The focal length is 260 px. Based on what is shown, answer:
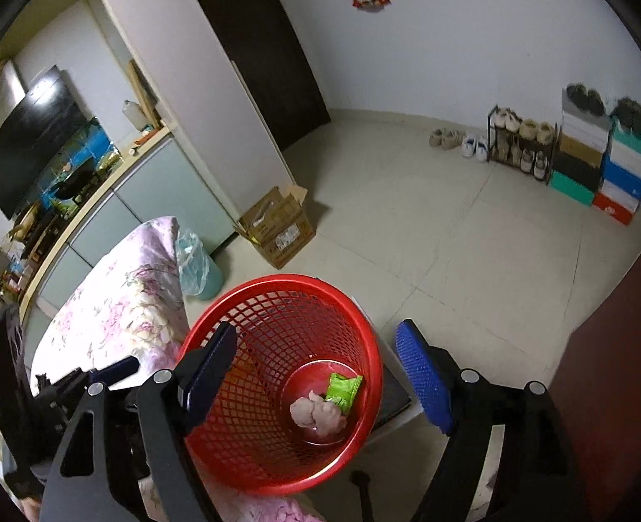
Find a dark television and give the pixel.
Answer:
[31, 140]

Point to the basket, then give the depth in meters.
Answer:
(277, 290), 0.260 meters

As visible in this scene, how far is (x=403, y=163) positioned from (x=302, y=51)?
139.6 cm

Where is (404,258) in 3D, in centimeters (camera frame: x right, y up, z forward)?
(34.5, 0.9, 101.4)

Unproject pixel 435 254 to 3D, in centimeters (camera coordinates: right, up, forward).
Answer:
(46.8, 2.8, 97.6)

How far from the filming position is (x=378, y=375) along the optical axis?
0.540ft

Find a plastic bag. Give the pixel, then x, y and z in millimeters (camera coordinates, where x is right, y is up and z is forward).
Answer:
[198,261], at (-570, -3, 1111)

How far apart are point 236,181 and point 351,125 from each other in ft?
4.49

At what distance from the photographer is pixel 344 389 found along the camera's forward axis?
0.31 m

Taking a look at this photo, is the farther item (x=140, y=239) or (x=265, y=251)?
(x=265, y=251)

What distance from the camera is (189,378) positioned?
0.07m

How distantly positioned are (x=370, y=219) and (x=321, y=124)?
4.803ft

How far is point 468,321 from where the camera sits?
767 millimetres

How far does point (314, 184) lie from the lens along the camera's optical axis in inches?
61.28

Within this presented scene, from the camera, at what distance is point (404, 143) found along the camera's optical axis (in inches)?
60.73

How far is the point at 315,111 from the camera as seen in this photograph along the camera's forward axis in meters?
2.07

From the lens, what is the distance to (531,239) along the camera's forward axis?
827 millimetres

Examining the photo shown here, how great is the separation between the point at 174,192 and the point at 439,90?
171.0 centimetres

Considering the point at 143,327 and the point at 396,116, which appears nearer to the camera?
the point at 143,327

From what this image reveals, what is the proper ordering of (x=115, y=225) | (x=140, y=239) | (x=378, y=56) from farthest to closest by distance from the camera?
(x=378, y=56), (x=115, y=225), (x=140, y=239)
